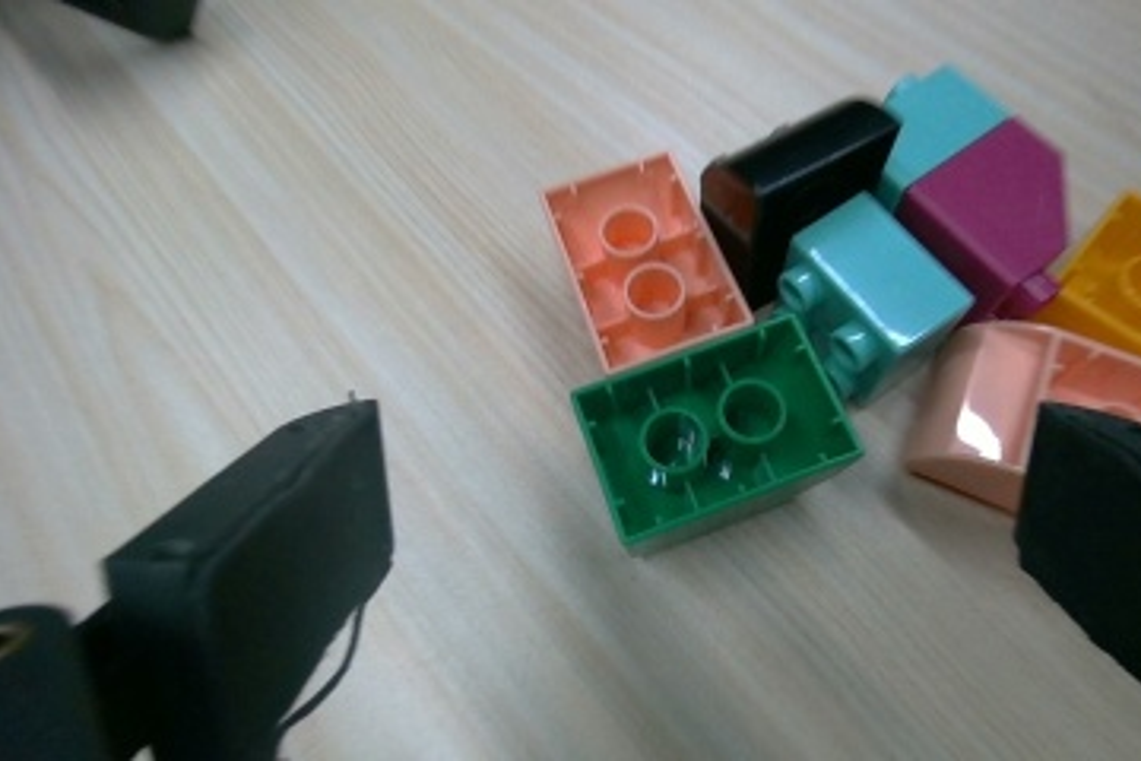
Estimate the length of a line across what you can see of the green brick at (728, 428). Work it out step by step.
Actual size ≈ 4.7 cm
Endpoints: (600, 476), (832, 390)
Apparent size = √((832 − 600)² + (476 − 390)²) = 247 px
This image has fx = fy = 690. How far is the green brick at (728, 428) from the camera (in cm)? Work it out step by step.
Distance from the camera = focal length × actual size / apparent size = 690 × 4.7 / 247 = 13.1 cm
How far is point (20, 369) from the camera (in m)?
0.172
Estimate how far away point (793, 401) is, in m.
0.135
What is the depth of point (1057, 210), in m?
0.135
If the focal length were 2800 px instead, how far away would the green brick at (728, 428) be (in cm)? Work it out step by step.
Distance from the camera = focal length × actual size / apparent size = 2800 × 4.7 / 247 = 53.3 cm
